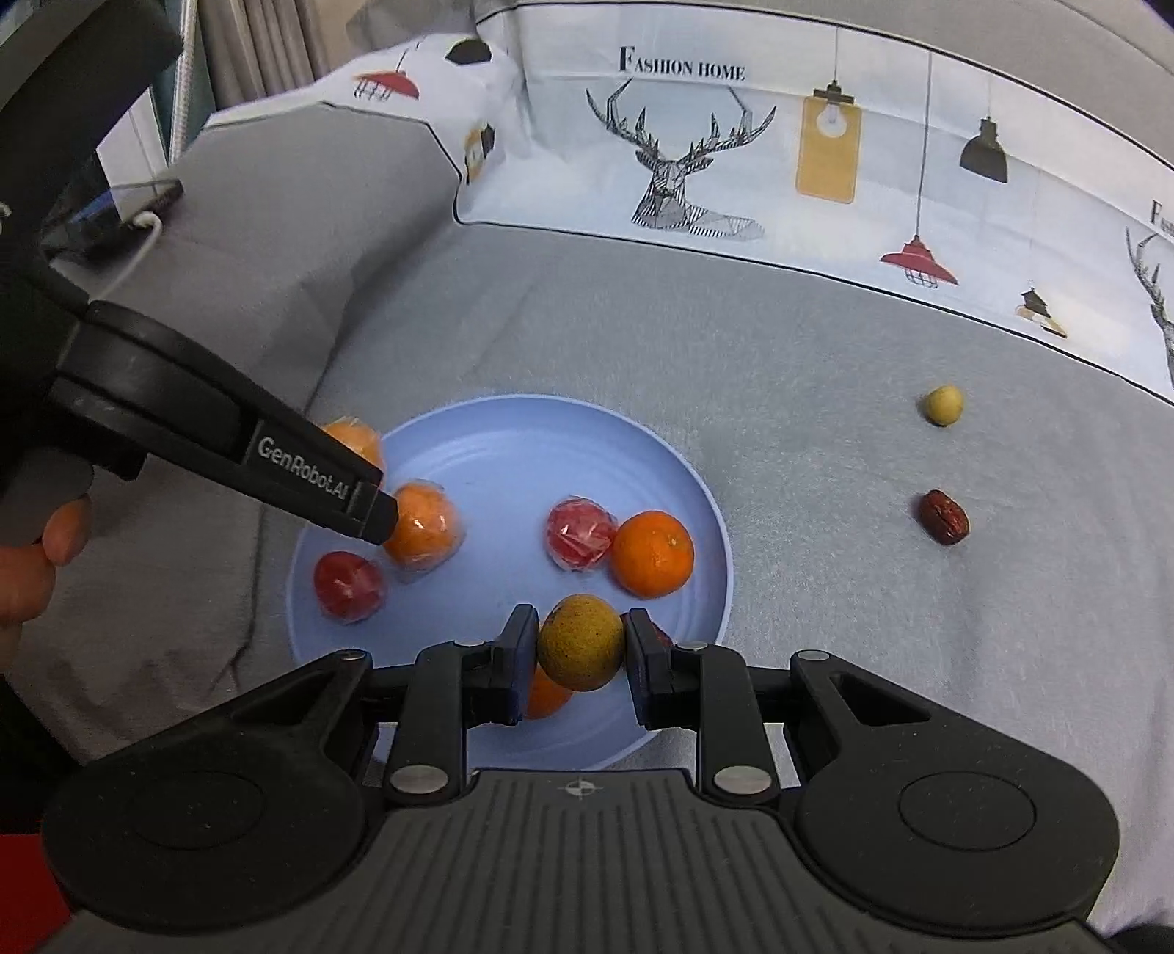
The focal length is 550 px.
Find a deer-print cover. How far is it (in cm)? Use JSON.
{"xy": [734, 147], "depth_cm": 45.8}
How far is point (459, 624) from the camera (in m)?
0.236
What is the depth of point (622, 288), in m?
0.399
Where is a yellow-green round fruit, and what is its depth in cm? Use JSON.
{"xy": [582, 641], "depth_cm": 13.2}
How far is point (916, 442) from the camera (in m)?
0.295
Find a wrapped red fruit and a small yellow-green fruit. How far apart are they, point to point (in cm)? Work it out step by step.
Wrapped red fruit: pixel (580, 533), depth ≈ 24.0 cm
Small yellow-green fruit: pixel (943, 406), depth ≈ 29.2 cm
Offset in the image plane ≈ 24.0 cm
Depth offset = 29.2 - 24.0 = 5.2 cm
Straight-line distance = √(offset in the image plane² + depth offset²) = √(24.0² + 5.2²) = 24.6 cm
